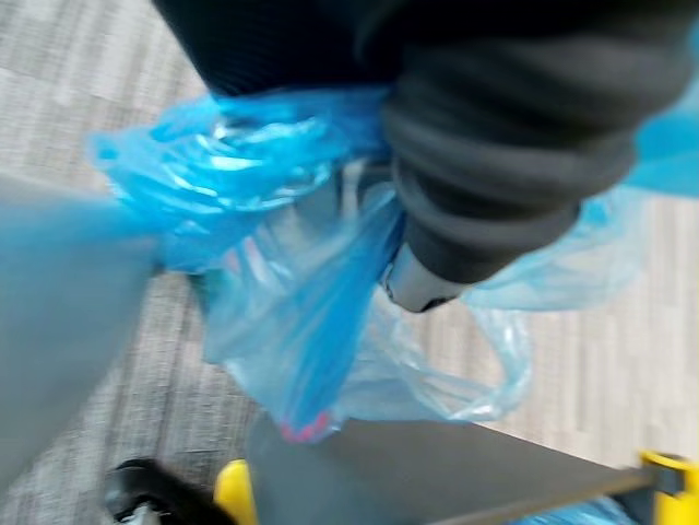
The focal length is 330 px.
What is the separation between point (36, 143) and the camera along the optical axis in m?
0.407

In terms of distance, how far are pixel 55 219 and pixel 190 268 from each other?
4.6cm

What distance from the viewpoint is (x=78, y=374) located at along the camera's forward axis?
0.314 ft

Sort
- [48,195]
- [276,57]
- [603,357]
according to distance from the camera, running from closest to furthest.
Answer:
[276,57]
[48,195]
[603,357]

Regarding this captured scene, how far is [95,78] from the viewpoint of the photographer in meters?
0.442

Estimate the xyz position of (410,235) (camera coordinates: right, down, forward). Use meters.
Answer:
(0.011, -0.008, 0.075)

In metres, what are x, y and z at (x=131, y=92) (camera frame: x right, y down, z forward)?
(-0.319, -0.248, 0.459)

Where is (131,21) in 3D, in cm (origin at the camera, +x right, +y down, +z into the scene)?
(-32.7, -35.6, 46.7)

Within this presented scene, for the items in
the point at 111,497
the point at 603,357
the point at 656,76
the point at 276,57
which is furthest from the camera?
the point at 603,357

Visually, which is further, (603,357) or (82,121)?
(603,357)

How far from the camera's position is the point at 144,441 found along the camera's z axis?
1.425 ft

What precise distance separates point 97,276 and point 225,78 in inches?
2.48

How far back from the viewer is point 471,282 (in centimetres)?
7.9

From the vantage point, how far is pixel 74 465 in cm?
40.1

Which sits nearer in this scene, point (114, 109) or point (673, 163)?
point (673, 163)

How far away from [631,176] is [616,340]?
107.1 centimetres

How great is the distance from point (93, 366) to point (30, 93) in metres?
0.523

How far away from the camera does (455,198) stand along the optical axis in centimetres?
5.9

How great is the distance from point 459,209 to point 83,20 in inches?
25.30

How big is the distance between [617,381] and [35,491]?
1.210 meters

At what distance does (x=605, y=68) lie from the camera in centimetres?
4.1

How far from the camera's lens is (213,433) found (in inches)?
18.40

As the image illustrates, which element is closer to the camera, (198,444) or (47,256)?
(47,256)
